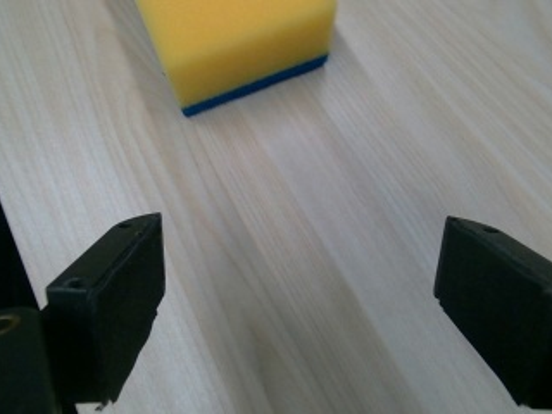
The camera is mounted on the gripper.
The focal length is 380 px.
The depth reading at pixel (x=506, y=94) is 0.17 meters.
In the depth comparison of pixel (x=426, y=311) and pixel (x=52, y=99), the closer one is pixel (x=426, y=311).
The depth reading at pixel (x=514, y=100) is 0.17 meters.
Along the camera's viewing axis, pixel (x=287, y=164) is 0.16 meters out.
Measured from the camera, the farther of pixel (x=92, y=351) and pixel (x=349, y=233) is pixel (x=349, y=233).
